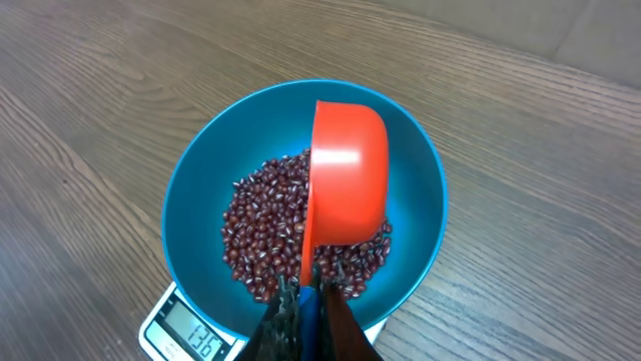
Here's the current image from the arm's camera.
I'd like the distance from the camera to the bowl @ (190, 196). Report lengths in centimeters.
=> approx. 22.0 centimeters
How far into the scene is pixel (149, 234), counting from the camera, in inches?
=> approx. 12.1 inches
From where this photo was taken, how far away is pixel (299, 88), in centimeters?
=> approx. 23.0 centimeters
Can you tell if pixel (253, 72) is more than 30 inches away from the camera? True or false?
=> false
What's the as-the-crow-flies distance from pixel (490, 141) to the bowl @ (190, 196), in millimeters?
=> approx. 264 millimeters
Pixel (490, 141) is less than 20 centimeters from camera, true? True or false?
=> false
